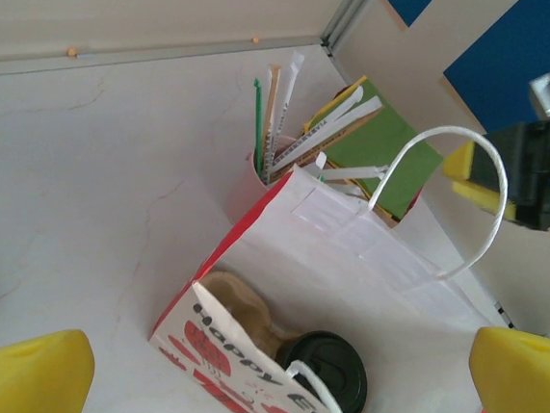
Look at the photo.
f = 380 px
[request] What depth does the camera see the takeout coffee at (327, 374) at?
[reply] 34.6 centimeters
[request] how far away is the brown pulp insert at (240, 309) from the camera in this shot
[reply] 44.5 centimeters
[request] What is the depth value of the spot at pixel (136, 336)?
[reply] 41.3 centimeters
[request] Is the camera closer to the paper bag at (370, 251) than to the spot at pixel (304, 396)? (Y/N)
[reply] N
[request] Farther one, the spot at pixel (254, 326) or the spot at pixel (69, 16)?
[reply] The spot at pixel (69, 16)
